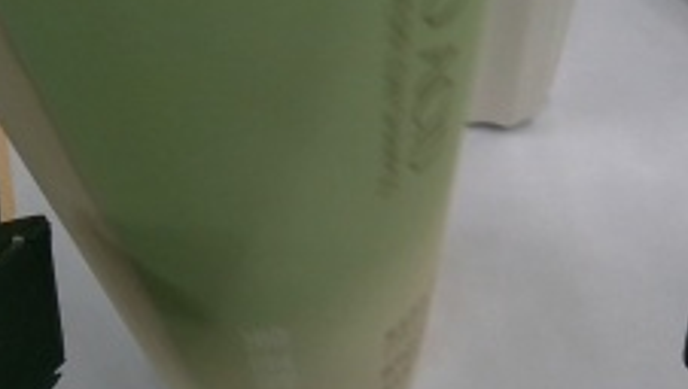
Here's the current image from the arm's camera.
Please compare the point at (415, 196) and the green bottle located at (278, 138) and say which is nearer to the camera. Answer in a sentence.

The point at (415, 196) and the green bottle located at (278, 138) differ in depth, and the closer of them is the green bottle located at (278, 138).

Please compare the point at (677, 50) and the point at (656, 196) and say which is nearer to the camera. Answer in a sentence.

The point at (677, 50) and the point at (656, 196) differ in depth, and the closer of them is the point at (656, 196).

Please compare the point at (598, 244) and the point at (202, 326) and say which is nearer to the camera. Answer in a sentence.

The point at (598, 244) and the point at (202, 326) differ in depth, and the closer of them is the point at (202, 326).

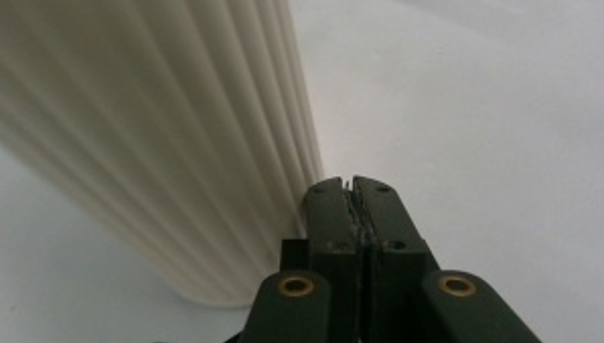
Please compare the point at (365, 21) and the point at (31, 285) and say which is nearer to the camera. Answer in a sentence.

The point at (365, 21) and the point at (31, 285) differ in depth, and the closer of them is the point at (31, 285).

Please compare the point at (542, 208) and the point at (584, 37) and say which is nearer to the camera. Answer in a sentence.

The point at (542, 208) and the point at (584, 37) differ in depth, and the closer of them is the point at (542, 208).

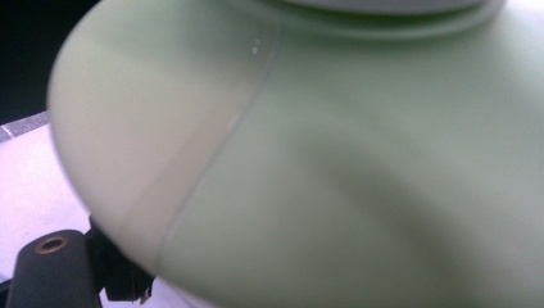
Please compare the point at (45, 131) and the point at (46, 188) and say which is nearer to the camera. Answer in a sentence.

The point at (45, 131) and the point at (46, 188) differ in depth, and the closer of them is the point at (46, 188).

